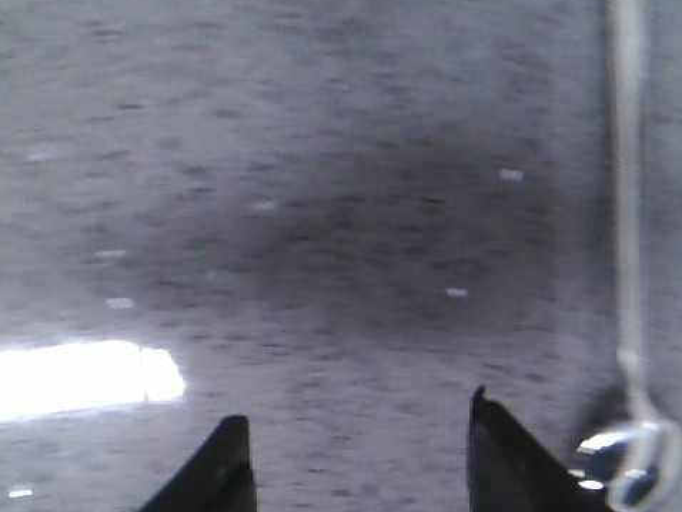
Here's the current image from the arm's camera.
Input: How far from the camera would you say the spot at pixel (258, 188) is?
Output: 195mm
Input: What's the z-distance of the spot at pixel (97, 113) from the camera?
Output: 186mm
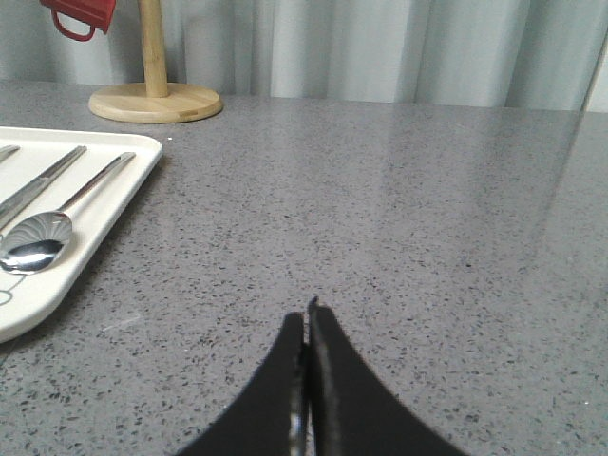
Input: How far from the camera would you say the spot at pixel (115, 234) is?
Output: 303mm
Input: What's the z-distance of the spot at pixel (138, 79) from the camera?
Output: 648mm
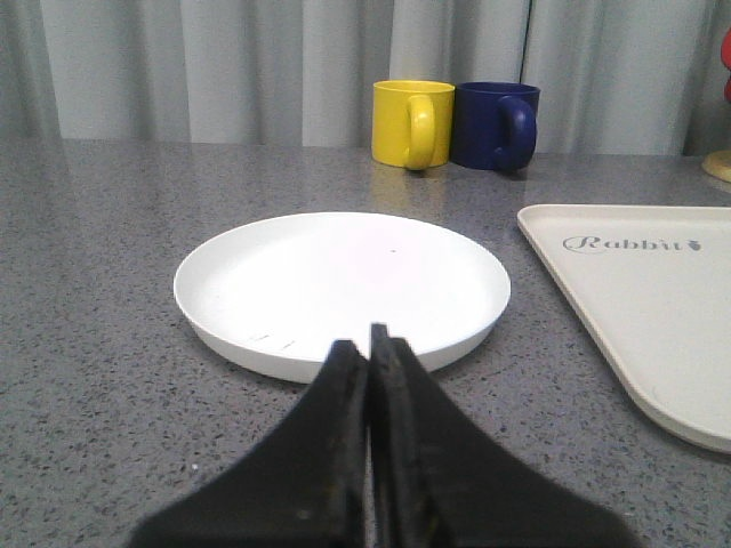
Input: How far from the camera would you say the spot at pixel (509, 129) is?
Output: 551mm
Input: What's the z-distance of the spot at pixel (103, 99) from the camera?
Output: 666mm
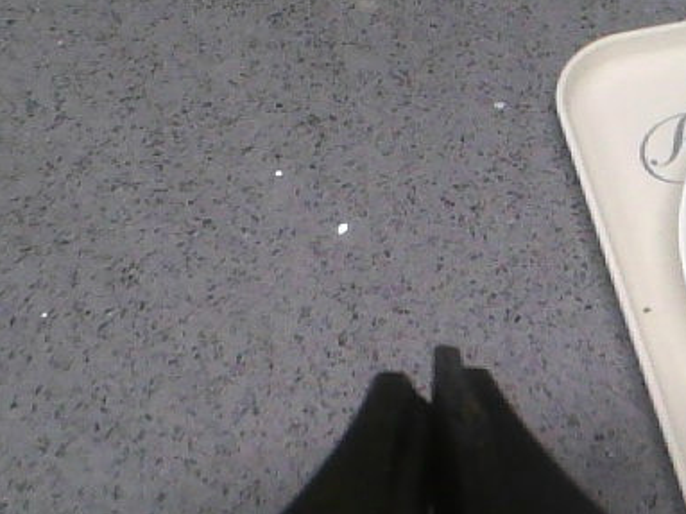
Input: How far from the camera would you say the spot at pixel (140, 470) is?
Output: 302mm
Input: What's the z-distance of the spot at pixel (547, 509) from the camera?
Output: 82mm
